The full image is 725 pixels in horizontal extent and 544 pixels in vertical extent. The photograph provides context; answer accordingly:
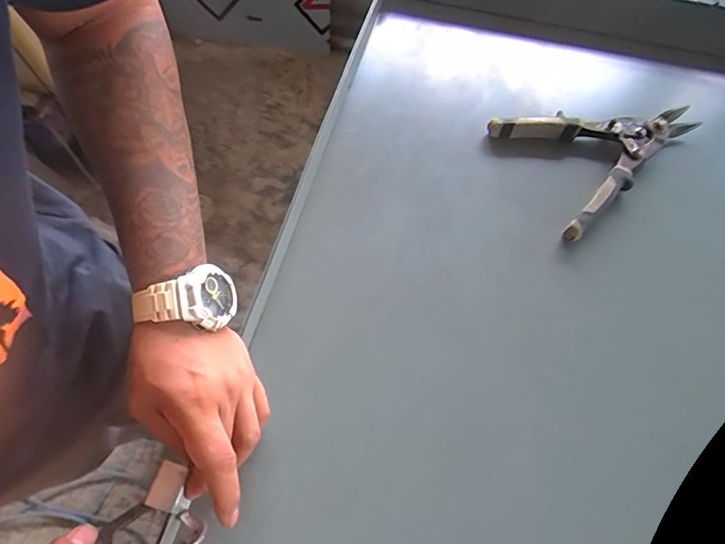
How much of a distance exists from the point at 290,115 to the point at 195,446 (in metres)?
1.507

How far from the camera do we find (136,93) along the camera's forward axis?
12.60 inches

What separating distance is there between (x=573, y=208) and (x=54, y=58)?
45.5cm

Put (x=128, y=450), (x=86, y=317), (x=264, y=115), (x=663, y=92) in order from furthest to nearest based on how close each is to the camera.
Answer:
(x=264, y=115), (x=128, y=450), (x=663, y=92), (x=86, y=317)

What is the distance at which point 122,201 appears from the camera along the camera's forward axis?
0.332 meters

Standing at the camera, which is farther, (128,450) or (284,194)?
(284,194)

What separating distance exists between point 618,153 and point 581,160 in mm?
49

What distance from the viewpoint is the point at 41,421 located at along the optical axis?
0.417 metres

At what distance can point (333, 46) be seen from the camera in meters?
1.615

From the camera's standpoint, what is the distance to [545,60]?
61.5 cm

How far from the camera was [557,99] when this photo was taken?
0.699m

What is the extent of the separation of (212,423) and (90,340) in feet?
0.713

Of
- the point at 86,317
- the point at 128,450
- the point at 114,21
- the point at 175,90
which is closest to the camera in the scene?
the point at 114,21

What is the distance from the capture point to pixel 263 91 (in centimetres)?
164.9

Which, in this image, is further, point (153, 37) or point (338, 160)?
point (338, 160)

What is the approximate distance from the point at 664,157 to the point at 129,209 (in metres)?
0.531

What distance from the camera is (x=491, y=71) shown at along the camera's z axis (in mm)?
686

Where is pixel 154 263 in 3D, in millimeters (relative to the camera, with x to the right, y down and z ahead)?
(-156, -6, 334)

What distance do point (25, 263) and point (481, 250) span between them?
37.8 cm

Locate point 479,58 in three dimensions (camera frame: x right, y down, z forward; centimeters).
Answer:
(17.1, -31.4, 65.2)

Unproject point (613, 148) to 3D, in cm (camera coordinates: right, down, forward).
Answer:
(27.4, -13.5, 48.5)

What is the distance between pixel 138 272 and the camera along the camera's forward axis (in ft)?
1.101

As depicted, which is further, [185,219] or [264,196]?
[264,196]
